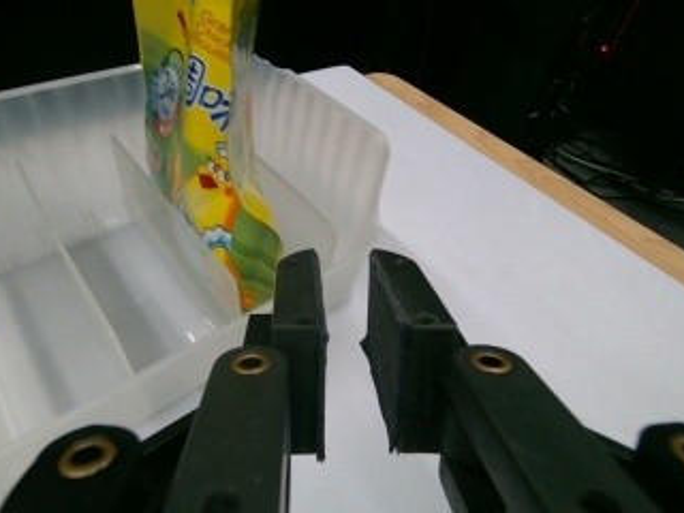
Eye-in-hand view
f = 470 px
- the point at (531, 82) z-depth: 137 cm.
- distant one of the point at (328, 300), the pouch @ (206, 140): The point at (328, 300).
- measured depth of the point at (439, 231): 32 cm.
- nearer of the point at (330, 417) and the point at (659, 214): The point at (330, 417).
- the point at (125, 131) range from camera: 25 cm.
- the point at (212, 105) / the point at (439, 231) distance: 20 cm.
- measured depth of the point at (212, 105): 17 cm.
